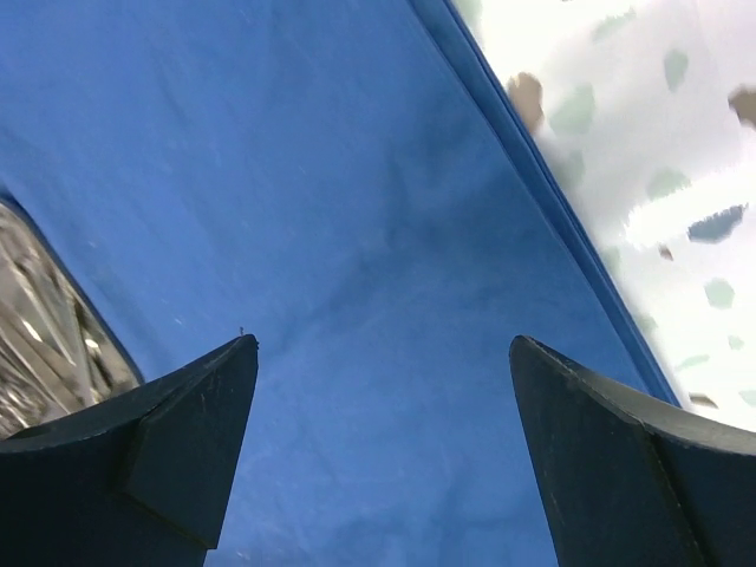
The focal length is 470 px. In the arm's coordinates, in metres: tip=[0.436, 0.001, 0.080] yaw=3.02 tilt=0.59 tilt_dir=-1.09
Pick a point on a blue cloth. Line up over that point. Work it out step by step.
Blue cloth: at (279, 170)
Going straight down, the gripper lands at: (436, 277)
Gap right in the image: about -0.074 m
Gap up in the image: about 0.043 m
Image right, in the arm's axes = (cos(yaw), sin(yaw)) = (cos(3.02), sin(3.02)) = (-0.993, 0.121)
Image up, in the arm's axes = (-sin(yaw), cos(yaw)) = (-0.121, -0.993)
Move = gap right * image right + gap up * image up = -0.074 * (-0.993, 0.121) + 0.043 * (-0.121, -0.993) = (0.068, -0.052) m
Goal = tip + move = (0.436, 0.001) + (0.068, -0.052) = (0.504, -0.051) m
Length of the move = sqrt(0.068^2 + (-0.052)^2) = 0.086 m
Lined up before the move (within 0.02 m)? 0.086 >= 0.02, so no
